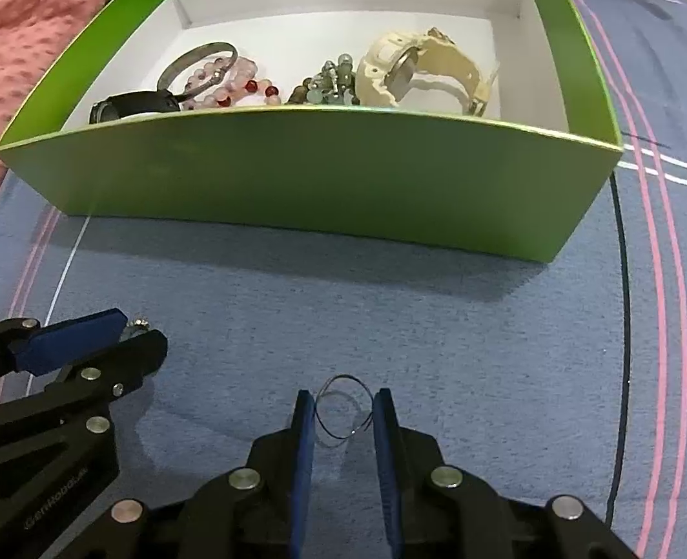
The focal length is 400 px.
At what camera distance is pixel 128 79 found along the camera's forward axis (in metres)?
0.233

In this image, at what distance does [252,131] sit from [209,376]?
0.099 meters

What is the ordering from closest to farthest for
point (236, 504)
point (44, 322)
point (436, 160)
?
point (236, 504) < point (436, 160) < point (44, 322)

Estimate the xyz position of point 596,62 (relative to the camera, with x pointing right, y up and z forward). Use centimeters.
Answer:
(8.5, 7.6, 10.0)

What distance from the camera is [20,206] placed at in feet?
0.744

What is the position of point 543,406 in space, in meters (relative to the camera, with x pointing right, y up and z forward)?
(0.076, -0.047, 0.132)

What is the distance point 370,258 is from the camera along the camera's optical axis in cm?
16.6

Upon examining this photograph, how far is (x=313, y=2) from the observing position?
0.811 ft

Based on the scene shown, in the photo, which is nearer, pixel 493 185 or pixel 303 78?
pixel 493 185

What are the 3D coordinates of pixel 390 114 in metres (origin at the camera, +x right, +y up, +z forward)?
(0.013, 0.044, 0.100)

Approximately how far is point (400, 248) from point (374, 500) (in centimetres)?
10.1

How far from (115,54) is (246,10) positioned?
0.110 metres

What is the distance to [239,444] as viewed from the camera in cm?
14.2

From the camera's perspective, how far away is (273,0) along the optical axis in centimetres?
24.9

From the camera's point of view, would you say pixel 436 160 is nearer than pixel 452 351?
Yes

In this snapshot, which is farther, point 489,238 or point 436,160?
point 489,238

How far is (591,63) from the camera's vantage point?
10.3 cm

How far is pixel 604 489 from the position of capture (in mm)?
113

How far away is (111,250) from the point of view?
191 millimetres

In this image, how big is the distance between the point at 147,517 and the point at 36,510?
26 millimetres

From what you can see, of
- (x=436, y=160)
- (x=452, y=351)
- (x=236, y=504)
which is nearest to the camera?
(x=236, y=504)

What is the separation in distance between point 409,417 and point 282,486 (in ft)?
0.233

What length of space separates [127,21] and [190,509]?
0.997 feet
